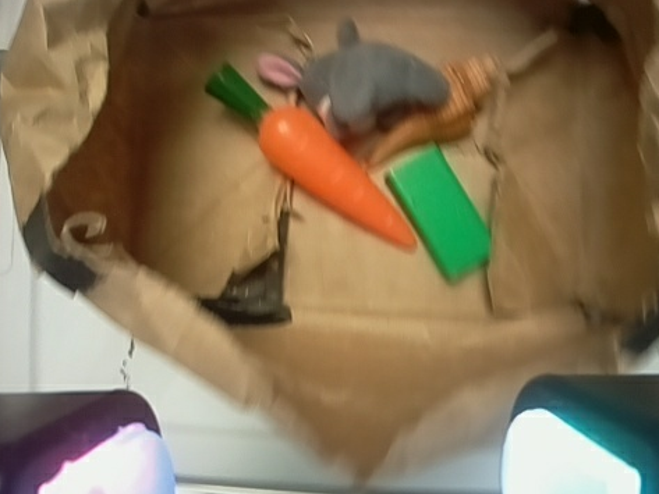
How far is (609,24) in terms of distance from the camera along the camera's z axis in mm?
224

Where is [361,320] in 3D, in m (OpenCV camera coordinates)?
(0.017, 0.038, 0.239)

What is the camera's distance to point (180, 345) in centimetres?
12.5

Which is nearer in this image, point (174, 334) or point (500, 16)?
point (174, 334)

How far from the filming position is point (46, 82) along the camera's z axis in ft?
0.493

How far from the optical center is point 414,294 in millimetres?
239

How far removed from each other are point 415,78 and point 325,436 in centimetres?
15.8

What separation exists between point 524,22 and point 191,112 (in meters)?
0.188

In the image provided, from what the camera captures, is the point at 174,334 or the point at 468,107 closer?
the point at 174,334

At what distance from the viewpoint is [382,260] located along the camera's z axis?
24.0cm

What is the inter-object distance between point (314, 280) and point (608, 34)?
0.196m

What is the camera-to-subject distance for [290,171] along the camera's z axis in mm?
221

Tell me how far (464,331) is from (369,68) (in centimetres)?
13.6

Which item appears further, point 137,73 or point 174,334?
point 137,73

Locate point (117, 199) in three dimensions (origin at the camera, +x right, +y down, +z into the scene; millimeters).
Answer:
(-114, -26, 244)

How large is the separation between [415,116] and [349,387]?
0.442ft

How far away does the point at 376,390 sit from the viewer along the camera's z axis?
18.6 cm

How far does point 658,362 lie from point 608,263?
0.067 meters

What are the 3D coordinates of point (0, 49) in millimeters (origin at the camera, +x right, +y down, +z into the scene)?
(-211, -128, 278)

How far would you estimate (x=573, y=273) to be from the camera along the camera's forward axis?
0.235 m

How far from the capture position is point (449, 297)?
23.8 cm
